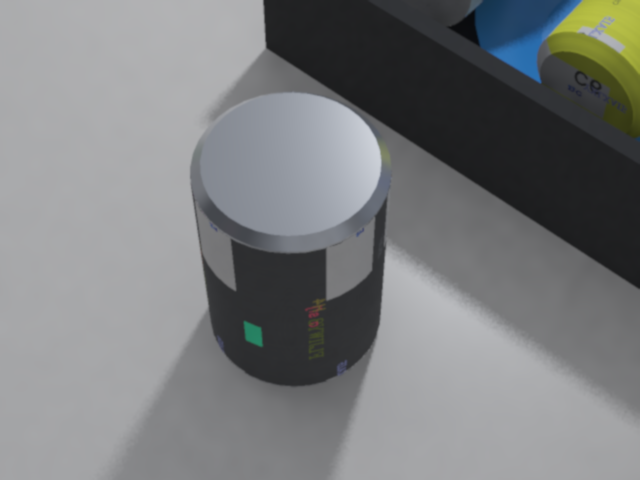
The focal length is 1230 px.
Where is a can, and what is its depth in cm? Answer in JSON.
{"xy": [292, 235], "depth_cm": 43.0}
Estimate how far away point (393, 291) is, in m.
0.547
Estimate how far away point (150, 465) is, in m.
0.500
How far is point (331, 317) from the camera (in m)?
0.475
